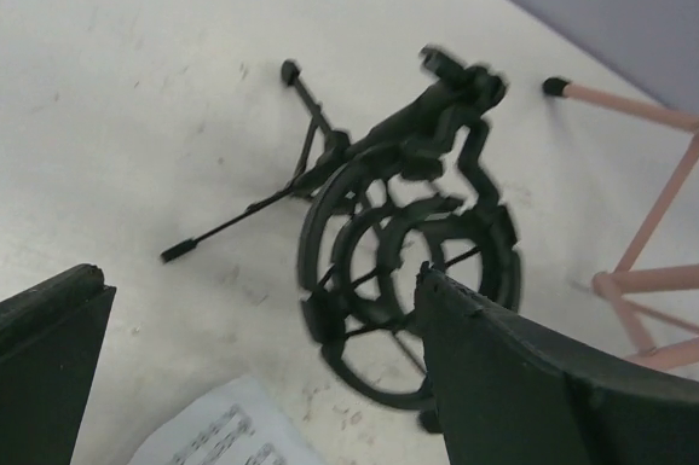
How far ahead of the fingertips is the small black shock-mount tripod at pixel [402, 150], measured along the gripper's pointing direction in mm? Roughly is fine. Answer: The approach-axis offset between the TCP and the small black shock-mount tripod at pixel [402, 150] is 66 mm.
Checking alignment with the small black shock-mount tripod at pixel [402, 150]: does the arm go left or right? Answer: In the photo, the small black shock-mount tripod at pixel [402, 150] is found to the right of the gripper.
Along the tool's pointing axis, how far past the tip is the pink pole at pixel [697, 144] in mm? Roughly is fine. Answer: Looking down the gripper's axis, the fingertips are behind the pink pole at pixel [697, 144] by 227 mm.
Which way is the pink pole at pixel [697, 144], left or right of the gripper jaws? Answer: To grasp the pink pole at pixel [697, 144], the jaws have to slide right.
